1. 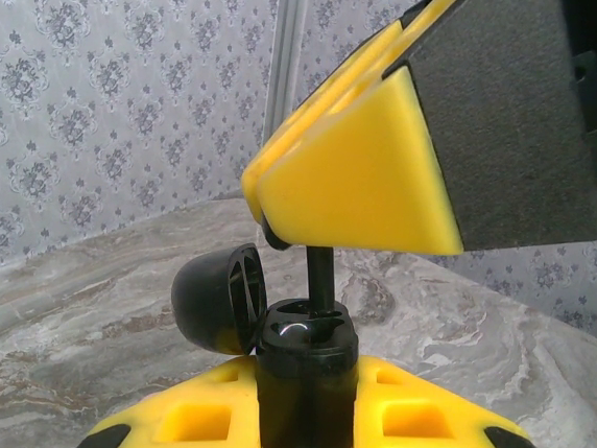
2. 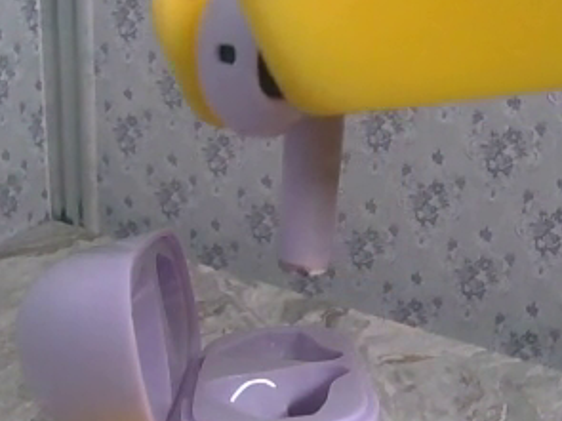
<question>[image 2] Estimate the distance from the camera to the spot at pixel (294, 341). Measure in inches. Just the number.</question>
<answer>3.4</answer>
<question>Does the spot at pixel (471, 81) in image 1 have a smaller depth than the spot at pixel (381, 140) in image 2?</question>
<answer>Yep</answer>
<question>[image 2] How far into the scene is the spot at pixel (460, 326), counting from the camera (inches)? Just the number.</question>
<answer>29.8</answer>
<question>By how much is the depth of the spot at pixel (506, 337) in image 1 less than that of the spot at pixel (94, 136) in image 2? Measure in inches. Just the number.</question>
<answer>12.3</answer>
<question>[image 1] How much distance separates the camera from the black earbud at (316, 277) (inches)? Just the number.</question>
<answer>3.5</answer>
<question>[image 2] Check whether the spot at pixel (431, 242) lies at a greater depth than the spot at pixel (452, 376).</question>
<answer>Yep</answer>
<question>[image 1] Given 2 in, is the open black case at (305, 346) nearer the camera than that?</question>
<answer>Nope</answer>
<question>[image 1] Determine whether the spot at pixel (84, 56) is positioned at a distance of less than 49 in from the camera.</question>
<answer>Yep</answer>
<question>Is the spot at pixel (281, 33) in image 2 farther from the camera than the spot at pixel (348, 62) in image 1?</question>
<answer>Nope</answer>
